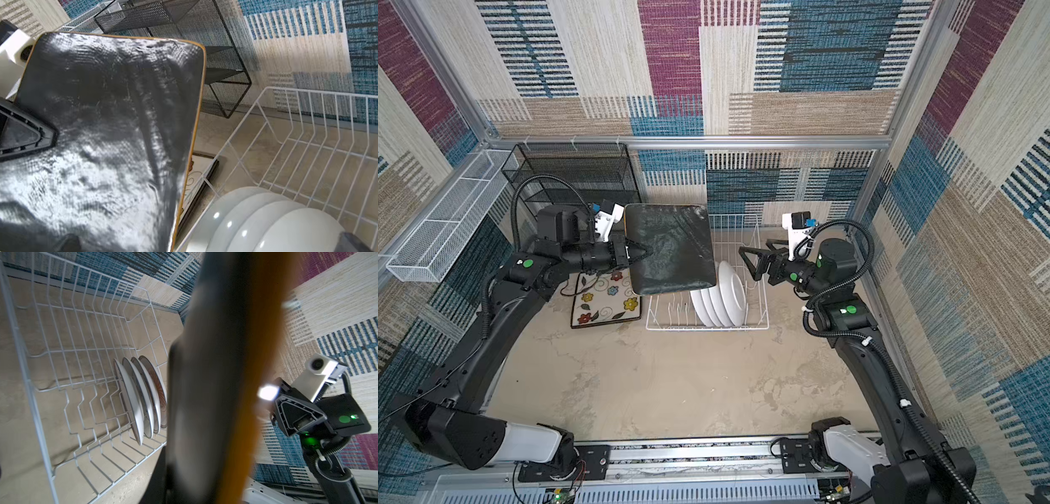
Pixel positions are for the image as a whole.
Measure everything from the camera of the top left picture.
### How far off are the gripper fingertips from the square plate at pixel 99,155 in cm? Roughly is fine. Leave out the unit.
18

